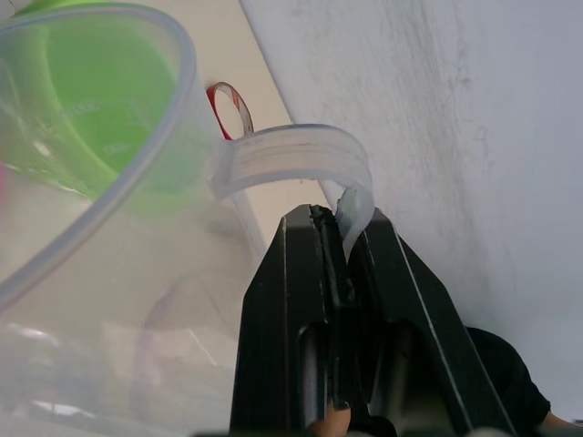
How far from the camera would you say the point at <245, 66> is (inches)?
It's 18.3 in away.
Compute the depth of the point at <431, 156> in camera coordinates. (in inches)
Its depth is about 23.6 in.
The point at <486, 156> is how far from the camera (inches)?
Depth: 22.2 in.
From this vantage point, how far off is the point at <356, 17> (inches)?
Maybe 18.9 in.
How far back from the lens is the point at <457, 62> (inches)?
It's 18.9 in away.
